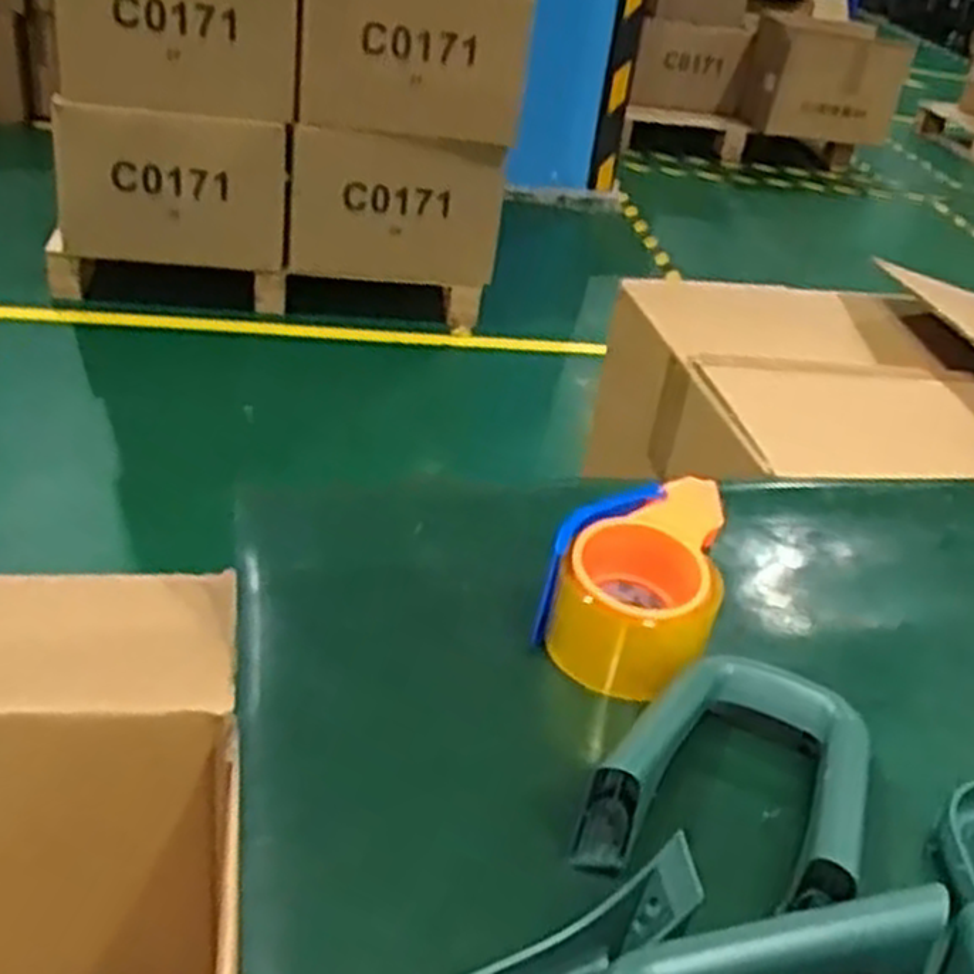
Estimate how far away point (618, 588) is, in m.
0.625
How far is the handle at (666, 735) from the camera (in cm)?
55.2
